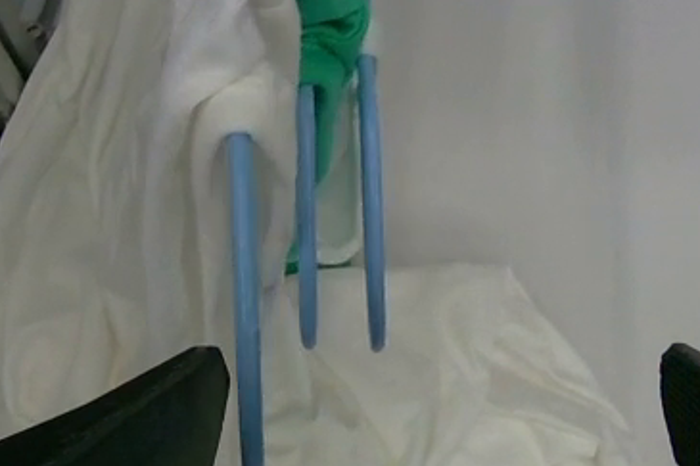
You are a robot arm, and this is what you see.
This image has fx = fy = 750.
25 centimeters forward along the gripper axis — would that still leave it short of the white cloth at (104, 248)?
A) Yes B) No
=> B
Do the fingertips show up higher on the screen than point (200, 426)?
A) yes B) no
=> A
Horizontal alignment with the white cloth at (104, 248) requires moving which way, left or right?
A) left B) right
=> A
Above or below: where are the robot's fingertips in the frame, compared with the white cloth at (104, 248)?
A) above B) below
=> B
